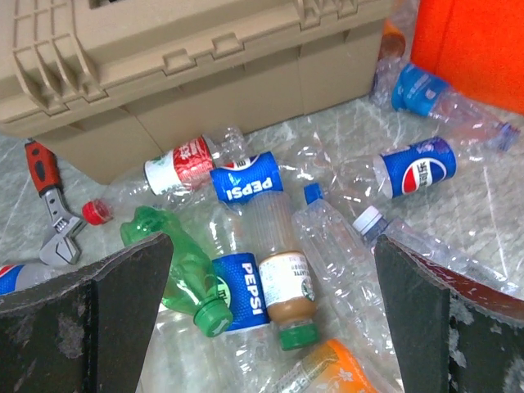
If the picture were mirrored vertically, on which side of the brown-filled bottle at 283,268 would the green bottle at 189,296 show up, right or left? Left.
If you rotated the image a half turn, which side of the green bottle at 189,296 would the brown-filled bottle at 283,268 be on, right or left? Left.
